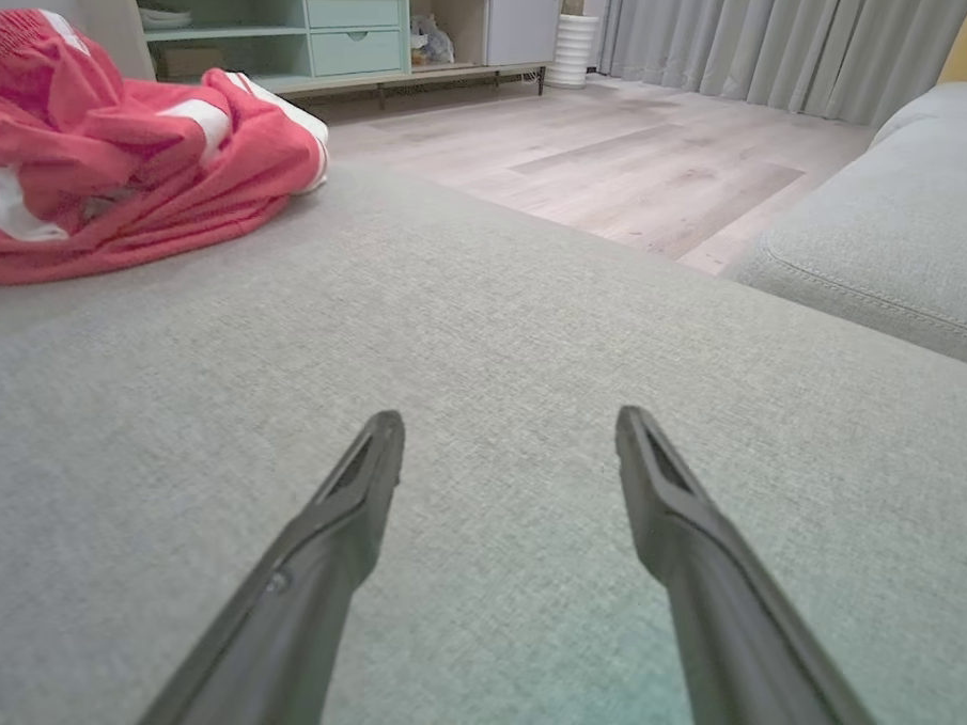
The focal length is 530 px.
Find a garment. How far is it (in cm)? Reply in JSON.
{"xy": [104, 171], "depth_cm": 24.8}
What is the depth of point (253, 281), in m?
0.271
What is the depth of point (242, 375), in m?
0.210
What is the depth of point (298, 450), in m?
0.179
